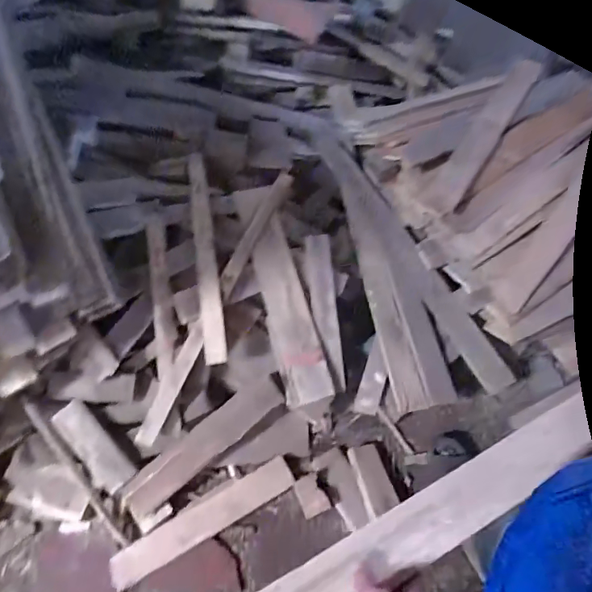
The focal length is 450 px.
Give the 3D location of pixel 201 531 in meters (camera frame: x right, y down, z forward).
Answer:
(-0.257, 0.638, 1.226)

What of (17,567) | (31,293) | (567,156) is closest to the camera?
(31,293)

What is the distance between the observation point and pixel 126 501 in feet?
4.04

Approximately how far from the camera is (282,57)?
64.39 inches

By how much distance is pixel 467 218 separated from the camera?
1404 mm

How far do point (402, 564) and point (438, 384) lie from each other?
893mm

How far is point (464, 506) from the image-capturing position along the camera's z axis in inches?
24.52

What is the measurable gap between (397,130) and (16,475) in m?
1.53

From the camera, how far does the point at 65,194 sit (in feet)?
4.14

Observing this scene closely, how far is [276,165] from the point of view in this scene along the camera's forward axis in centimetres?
173.6

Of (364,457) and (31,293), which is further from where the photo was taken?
(364,457)

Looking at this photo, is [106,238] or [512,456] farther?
[106,238]

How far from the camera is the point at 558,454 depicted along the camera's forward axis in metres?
0.65

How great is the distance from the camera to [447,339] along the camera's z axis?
142.6 centimetres

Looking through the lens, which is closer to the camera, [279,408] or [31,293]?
[31,293]

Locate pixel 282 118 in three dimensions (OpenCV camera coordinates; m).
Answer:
(-0.049, -0.651, 1.661)

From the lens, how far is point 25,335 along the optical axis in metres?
1.08

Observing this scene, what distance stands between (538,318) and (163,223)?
1172 mm

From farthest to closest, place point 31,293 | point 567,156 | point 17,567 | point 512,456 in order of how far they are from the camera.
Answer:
point 567,156, point 17,567, point 31,293, point 512,456

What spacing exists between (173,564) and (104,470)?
309 mm

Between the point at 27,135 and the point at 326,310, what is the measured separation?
95.8 centimetres

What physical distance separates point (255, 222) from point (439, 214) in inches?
23.45

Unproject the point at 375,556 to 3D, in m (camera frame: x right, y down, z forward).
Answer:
(0.103, 0.338, 0.587)
